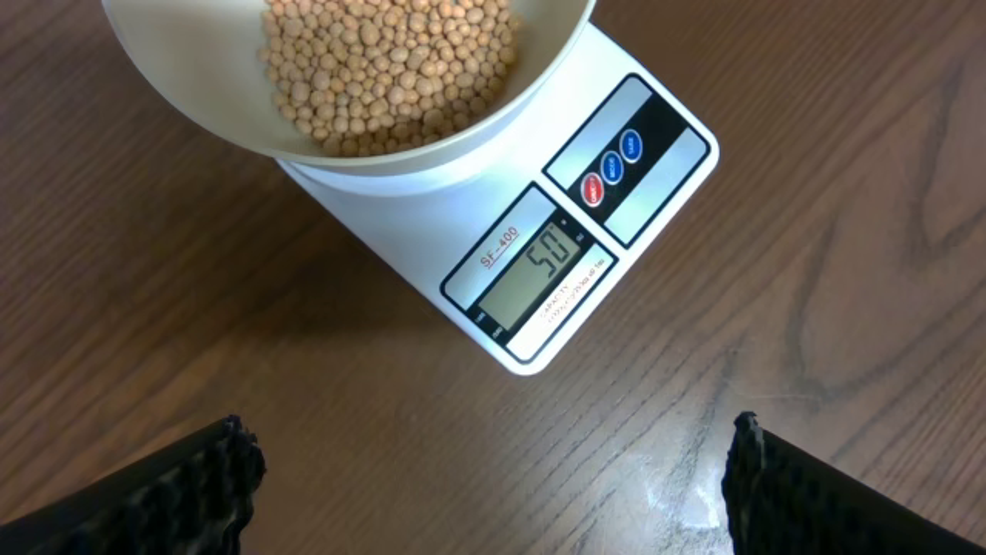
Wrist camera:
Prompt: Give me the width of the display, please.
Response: About 1.9 centimetres.

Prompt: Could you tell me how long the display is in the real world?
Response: About 5.3 centimetres.

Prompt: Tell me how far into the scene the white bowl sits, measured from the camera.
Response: About 19.2 centimetres.

